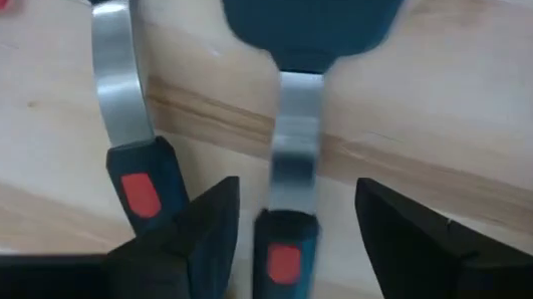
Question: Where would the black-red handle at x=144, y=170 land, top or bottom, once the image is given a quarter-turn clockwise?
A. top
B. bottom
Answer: A

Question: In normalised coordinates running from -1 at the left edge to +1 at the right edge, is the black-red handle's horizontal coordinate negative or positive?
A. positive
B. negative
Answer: B

